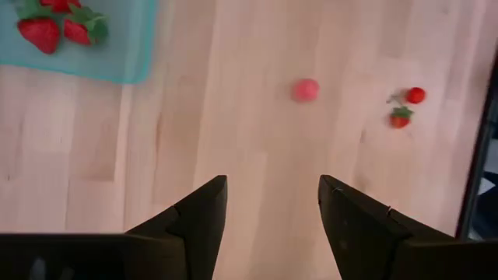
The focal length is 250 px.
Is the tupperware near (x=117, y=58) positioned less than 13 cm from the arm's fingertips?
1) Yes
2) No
2
